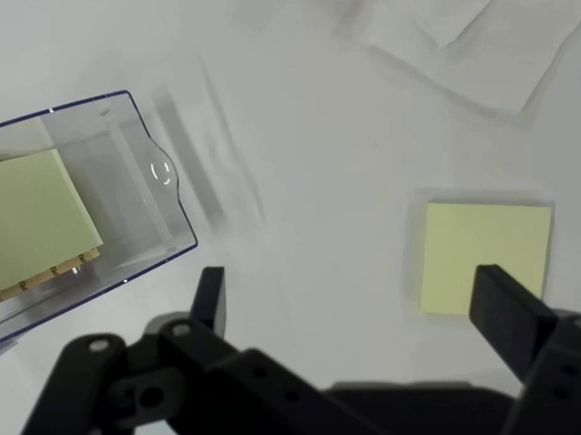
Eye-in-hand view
Operator: Between point (516, 118) and point (251, 76), what's the distance, in mm? Number only.
Robot: 171
Operator: How far apart, point to point, are point (158, 127) and point (103, 97), in mm? Number only.
Robot: 44
Operator: For this image, determine the depth of point (69, 119). Give it in mm. Number only.
Robot: 331
Operator: Camera distance of point (103, 97), in mm? Number only.
Robot: 321
Operator: Could you figure out which of point (117, 300) and point (516, 118) is farther away?
Robot: point (117, 300)
Operator: How much distance lies between point (117, 300) and point (433, 368), point to point, in mm? Number only.
Robot: 241
